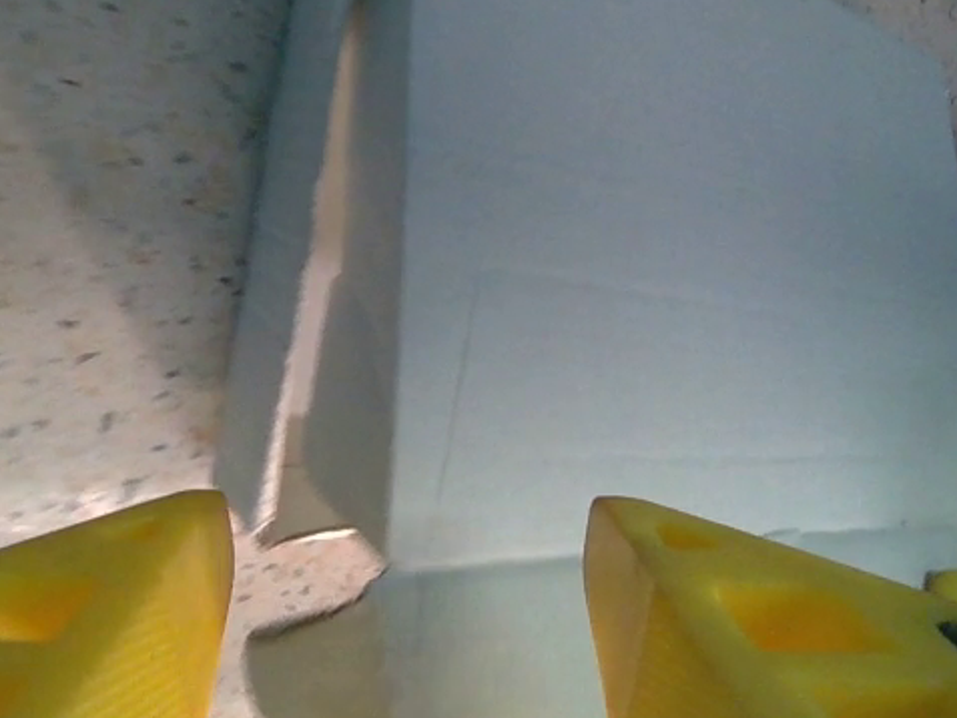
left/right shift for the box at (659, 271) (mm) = right by 47
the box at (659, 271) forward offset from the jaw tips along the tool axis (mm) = 62
